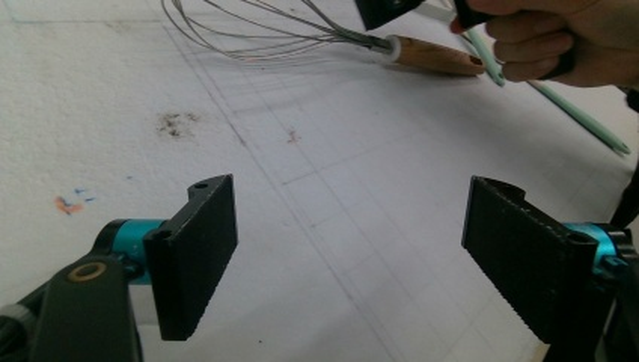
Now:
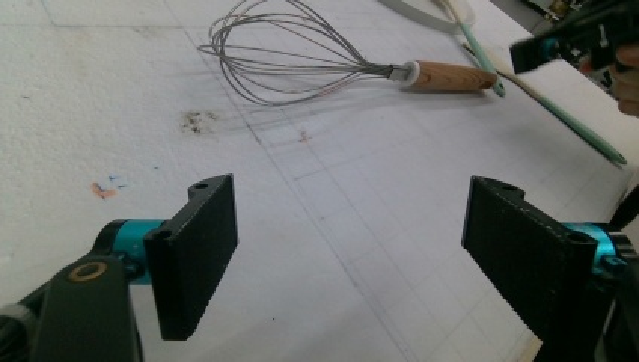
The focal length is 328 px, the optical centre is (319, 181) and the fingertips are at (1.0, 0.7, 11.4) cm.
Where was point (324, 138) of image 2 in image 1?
[315, 137]
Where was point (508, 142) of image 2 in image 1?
[509, 136]
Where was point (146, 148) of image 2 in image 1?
[119, 156]
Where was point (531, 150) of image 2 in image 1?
[532, 143]
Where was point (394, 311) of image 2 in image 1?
[392, 326]
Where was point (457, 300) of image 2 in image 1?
[459, 309]
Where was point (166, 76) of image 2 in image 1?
[142, 75]
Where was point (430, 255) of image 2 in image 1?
[429, 260]
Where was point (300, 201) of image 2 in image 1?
[289, 208]
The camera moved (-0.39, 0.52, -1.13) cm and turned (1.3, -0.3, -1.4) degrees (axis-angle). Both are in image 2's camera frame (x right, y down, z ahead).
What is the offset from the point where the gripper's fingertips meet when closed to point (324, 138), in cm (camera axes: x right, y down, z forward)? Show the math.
In image 1: (315, 137)
Lens distortion: small
With the camera's turn undone = (315, 137) rotated by (-1.3, 0.3, 1.4) degrees = (318, 144)
Shift in x = 318 - 324 = -6 px, too small to triangulate
Depth ≈ 19.0 cm
Right of the camera = (x - centre x) × depth / focal length = (324 - 319) × 19.0 / 328 = 0.3 cm
Down from the camera = (y - centre y) × depth / focal length = (138 - 181) × 19.0 / 328 = -2.5 cm
From the fingertips = (right, down, depth) - fingertips = (0.3, -2.5, 19.0) - (1.0, 0.7, 11.4) = (-0.7, -3.2, 7.6) cm
If I closed now, would that point be between the fingertips? no
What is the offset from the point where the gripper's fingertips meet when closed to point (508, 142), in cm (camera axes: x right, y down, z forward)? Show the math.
In image 1: (509, 136)
Lens distortion: small
With the camera's turn undone = (509, 136) rotated by (-1.3, 0.3, 1.4) degrees = (512, 148)
Shift in y = 148 - 142 = 6 px, too small to triangulate
Depth ≈ 27.9 cm
Right of the camera = (x - centre x) × depth / focal length = (508 - 319) × 27.9 / 328 = 16.1 cm
Down from the camera = (y - centre y) × depth / focal length = (142 - 181) × 27.9 / 328 = -3.3 cm
From the fingertips = (right, down, depth) - fingertips = (16.1, -3.3, 27.9) - (1.0, 0.7, 11.4) = (15.1, -4.0, 16.5) cm
If I closed now, would that point be between the fingertips? no
